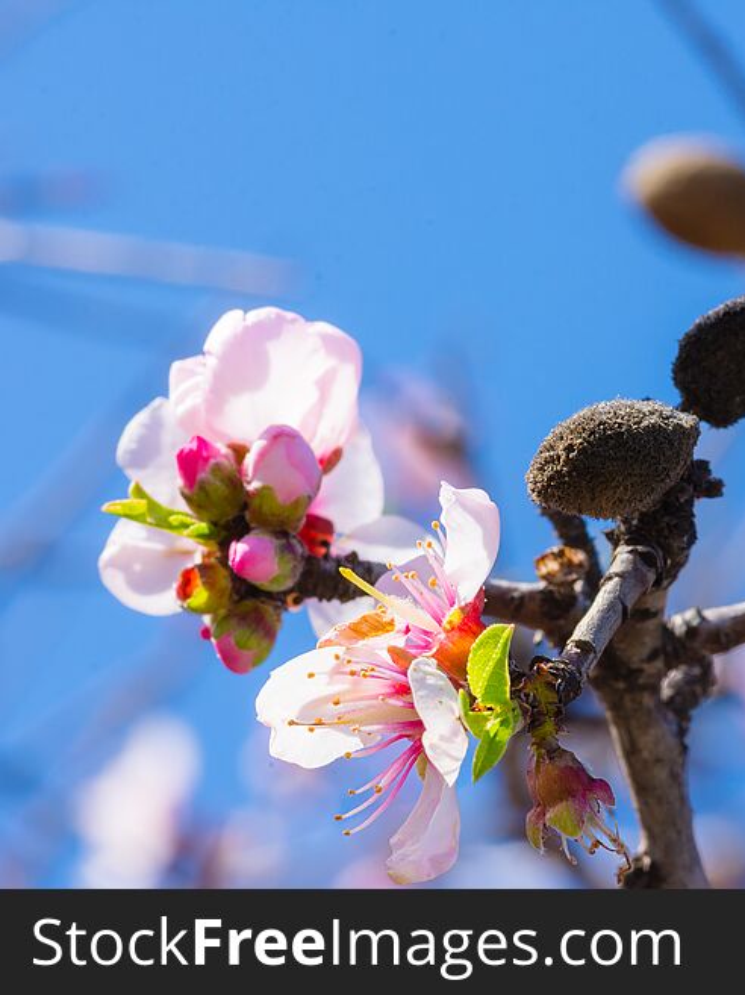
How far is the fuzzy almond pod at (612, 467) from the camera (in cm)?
109.7
